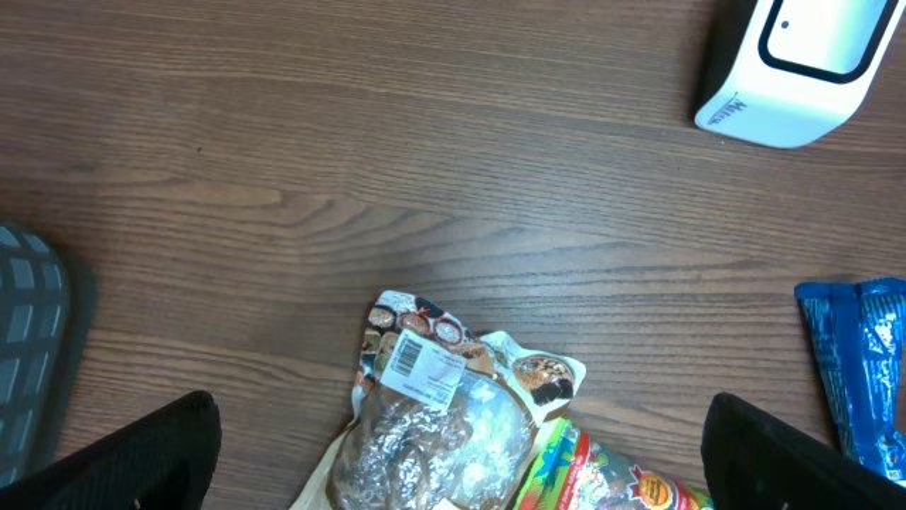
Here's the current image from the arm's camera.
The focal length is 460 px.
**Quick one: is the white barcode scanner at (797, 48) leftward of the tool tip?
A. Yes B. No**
B

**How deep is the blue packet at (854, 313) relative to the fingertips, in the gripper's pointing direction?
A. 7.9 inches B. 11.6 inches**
A

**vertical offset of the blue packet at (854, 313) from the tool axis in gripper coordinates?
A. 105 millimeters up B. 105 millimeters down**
B

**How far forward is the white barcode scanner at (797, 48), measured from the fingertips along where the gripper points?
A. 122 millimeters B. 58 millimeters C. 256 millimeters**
C

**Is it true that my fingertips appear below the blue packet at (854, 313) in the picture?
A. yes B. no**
A

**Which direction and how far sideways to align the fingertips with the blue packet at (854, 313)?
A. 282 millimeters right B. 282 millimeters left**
A

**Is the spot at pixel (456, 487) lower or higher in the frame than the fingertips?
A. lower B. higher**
A

